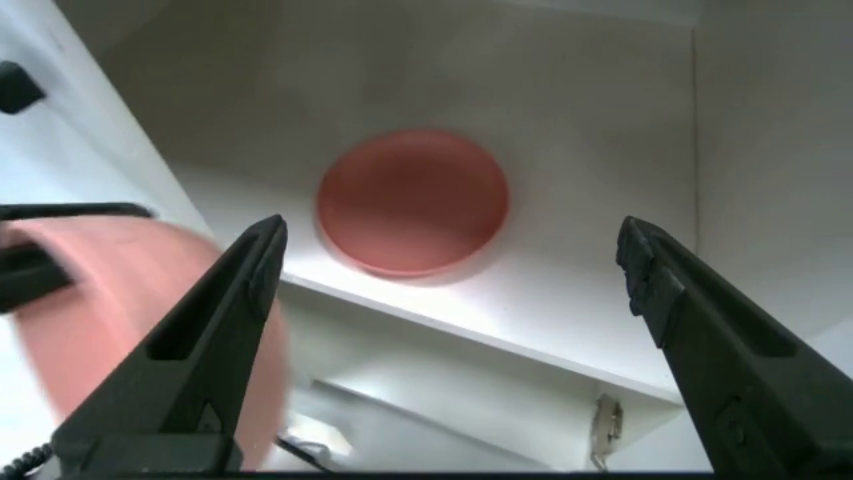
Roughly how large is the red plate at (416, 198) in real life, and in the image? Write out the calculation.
True size: about 15.6 cm
Endpoints: (330, 242), (494, 160)
Apparent size = sqrt((494 - 330)^2 + (242 - 160)^2) = 183 px
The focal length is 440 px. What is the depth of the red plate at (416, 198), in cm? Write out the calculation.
Distance = focal length * true size / apparent size = 440 * 15.6 / 183 = 37.5 cm
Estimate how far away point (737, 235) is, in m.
0.296
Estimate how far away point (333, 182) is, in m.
0.382
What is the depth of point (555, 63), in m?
0.471
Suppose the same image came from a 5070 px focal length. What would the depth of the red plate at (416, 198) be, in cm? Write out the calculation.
Distance = focal length * true size / apparent size = 5070 * 15.6 / 183 = 432.2 cm
